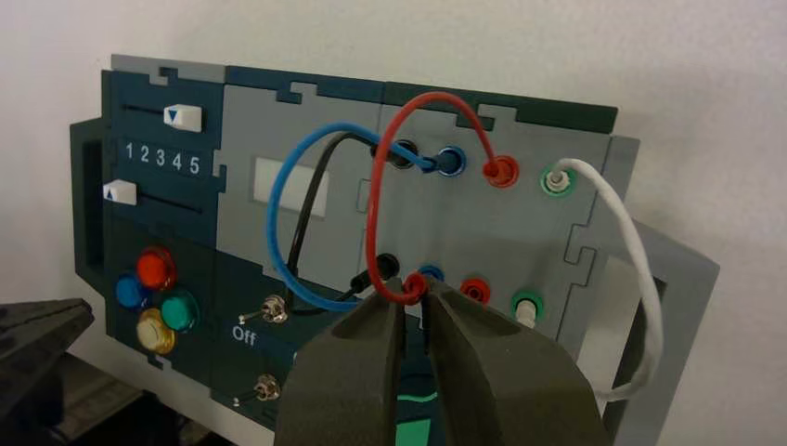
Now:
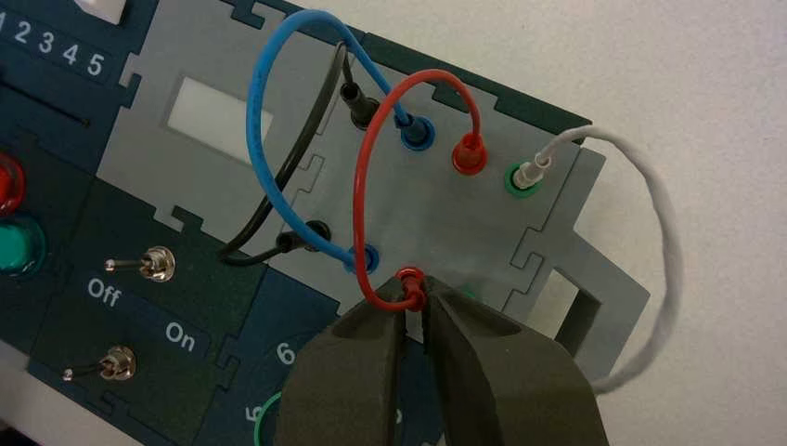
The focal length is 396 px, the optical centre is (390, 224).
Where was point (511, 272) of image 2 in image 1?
[567, 268]
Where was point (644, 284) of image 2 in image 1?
[745, 235]
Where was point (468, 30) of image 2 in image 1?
[490, 23]
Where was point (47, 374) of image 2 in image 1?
[225, 400]
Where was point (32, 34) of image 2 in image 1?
[151, 154]
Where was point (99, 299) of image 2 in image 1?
[242, 341]
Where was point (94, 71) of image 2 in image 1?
[194, 170]
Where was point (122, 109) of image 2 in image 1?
[220, 194]
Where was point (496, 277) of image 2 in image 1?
[553, 275]
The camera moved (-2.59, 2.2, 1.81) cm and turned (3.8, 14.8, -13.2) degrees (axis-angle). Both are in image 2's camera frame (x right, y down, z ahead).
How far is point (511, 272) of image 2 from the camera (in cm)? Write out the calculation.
In image 1: (567, 268)
Lens distortion: small
Corrected for the turn = (567, 268) rotated by (-3.8, -14.8, 13.2) degrees = (441, 316)
Shift in x = 441 − 511 = -70 px
Pixels from centre = 441 − 390 = 51 px
Depth = (focal length × move right − pixels from centre × move ahead) ÷ shift = (396 × (-2.59) − 51 × 1.81) ÷ (-70) = (-1025.64 − 92.31) ÷ (-70) = -1117.95 ÷ (-70) = 16.0 cm
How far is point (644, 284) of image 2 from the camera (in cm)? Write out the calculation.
In image 1: (745, 235)
Lens distortion: small
Corrected for the turn = (745, 235) rotated by (-3.8, -14.8, 13.2) degrees = (583, 315)
Shift in x = 583 − 644 = -61 px
Pixels from centre = 583 − 390 = 193 px
Depth = (focal length × move right − pixels from centre × move ahead) ÷ shift = (396 × (-2.59) − 193 × 1.81) ÷ (-61) = (-1025.64 − 349.33) ÷ (-61) = -1374.97 ÷ (-61) = 22.5 cm
